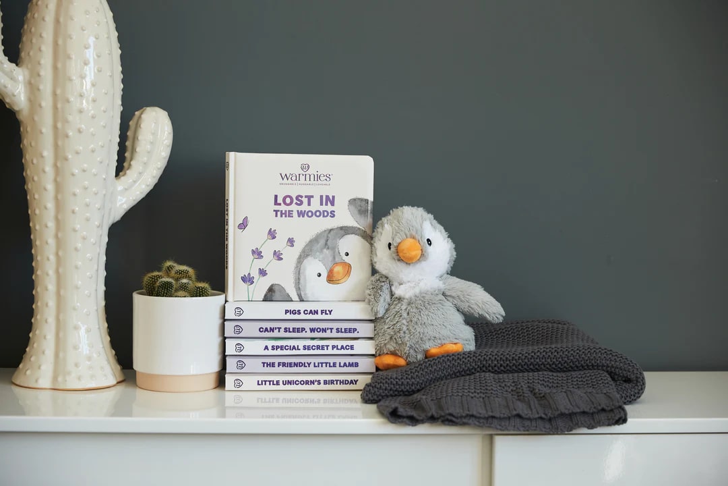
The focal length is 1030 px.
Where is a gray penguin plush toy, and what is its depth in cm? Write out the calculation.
Pixel: (420, 292)
Edge pixels: (401, 208), (435, 356)
Apparent size = sqrt((435 - 401)^2 + (356 - 208)^2) = 152 px
Actual size: about 18.3 cm
Depth = focal length * actual size / apparent size = 1030 * 18.3 / 152 = 124.0 cm
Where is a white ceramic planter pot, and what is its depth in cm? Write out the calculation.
Pixel: (178, 341)
Edge pixels: (176, 391), (179, 297)
Apparent size = sqrt((179 - 176)^2 + (391 - 297)^2) = 94 px
Actual size: about 11.0 cm
Depth = focal length * actual size / apparent size = 1030 * 11.0 / 94 = 120.5 cm
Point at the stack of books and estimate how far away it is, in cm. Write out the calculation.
Pixel: (297, 273)
Edge pixels: (297, 388), (299, 154)
Apparent size = sqrt((299 - 297)^2 + (388 - 154)^2) = 234 px
Actual size: about 28.4 cm
Depth = focal length * actual size / apparent size = 1030 * 28.4 / 234 = 125.0 cm
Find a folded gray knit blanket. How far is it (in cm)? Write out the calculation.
Pixel: (514, 382)
Edge pixels: (363, 391), (643, 375)
Apparent size = sqrt((643 - 363)^2 + (391 - 375)^2) = 280 px
Actual size: about 31.7 cm
Depth = focal length * actual size / apparent size = 1030 * 31.7 / 280 = 116.6 cm
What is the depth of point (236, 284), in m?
1.250
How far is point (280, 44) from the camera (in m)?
1.403
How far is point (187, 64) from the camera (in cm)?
139.6
